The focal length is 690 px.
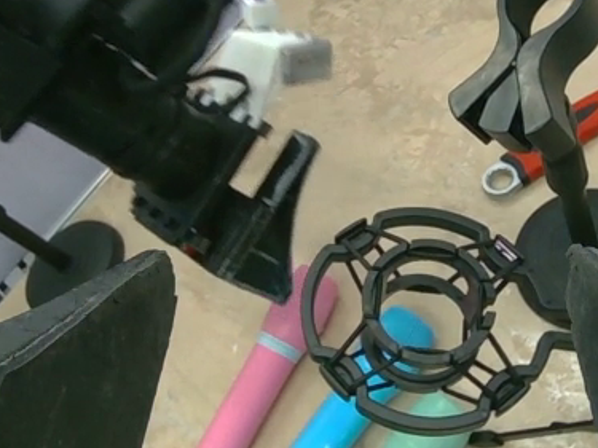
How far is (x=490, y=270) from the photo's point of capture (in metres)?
0.29

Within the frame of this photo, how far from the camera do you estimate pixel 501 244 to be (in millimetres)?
290

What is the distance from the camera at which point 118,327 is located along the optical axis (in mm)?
126

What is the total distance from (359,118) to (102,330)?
0.56 metres

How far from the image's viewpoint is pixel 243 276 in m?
0.43

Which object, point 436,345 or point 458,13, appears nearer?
point 436,345

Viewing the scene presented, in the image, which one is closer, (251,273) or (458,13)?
(251,273)

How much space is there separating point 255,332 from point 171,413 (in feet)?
0.31

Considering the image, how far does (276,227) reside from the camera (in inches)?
17.20

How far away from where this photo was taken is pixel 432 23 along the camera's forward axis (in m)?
0.68

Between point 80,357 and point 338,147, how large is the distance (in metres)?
0.56

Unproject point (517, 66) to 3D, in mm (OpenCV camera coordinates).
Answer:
(100, -72, 304)

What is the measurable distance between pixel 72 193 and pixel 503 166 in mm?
517

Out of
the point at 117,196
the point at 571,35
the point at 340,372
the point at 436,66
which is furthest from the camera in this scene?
the point at 117,196

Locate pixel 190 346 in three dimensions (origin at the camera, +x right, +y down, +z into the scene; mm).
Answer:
(-91, 105, 615)

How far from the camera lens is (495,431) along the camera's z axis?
0.45 meters

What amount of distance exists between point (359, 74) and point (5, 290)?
1.488 feet

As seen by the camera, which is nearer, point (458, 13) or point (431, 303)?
point (431, 303)

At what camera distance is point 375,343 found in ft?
0.87

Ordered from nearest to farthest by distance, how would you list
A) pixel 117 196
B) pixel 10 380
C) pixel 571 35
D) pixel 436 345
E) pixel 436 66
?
pixel 10 380
pixel 571 35
pixel 436 345
pixel 436 66
pixel 117 196

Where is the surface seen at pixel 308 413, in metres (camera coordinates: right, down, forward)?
(0.009, 0.142, 0.532)

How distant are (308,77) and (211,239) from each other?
12.0 centimetres

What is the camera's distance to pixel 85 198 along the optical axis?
32.10 inches
